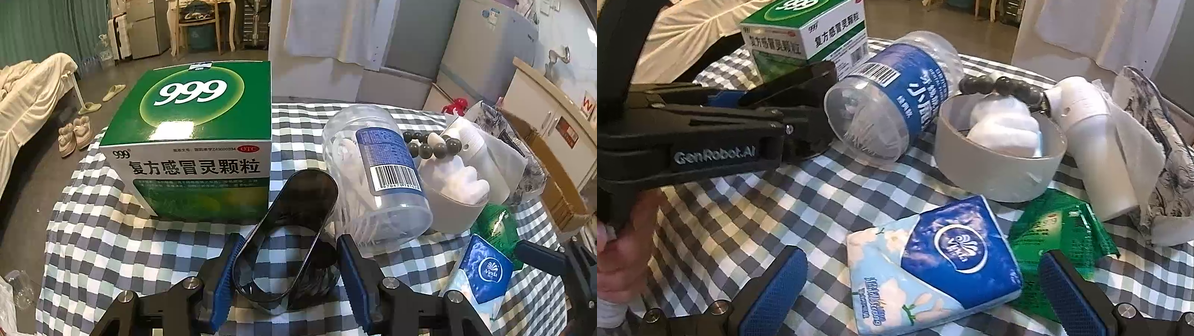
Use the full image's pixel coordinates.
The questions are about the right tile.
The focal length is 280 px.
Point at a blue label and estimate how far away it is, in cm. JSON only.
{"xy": [892, 93], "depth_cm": 14.1}
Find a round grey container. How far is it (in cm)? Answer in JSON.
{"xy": [999, 158], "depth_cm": 14.2}
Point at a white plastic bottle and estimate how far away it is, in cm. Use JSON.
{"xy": [1091, 141], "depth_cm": 16.5}
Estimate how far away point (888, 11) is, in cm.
222.6
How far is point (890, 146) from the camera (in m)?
0.15
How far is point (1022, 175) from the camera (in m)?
0.14
